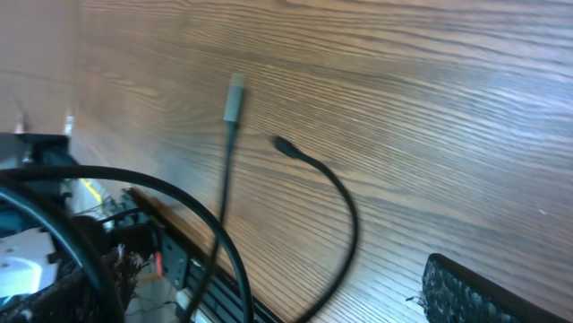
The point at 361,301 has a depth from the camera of 28.4cm.
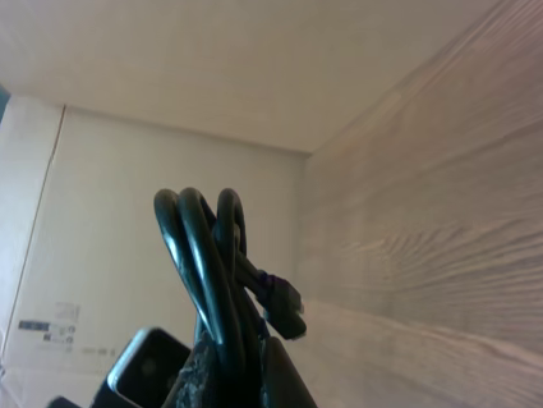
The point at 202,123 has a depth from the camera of 100.7cm.
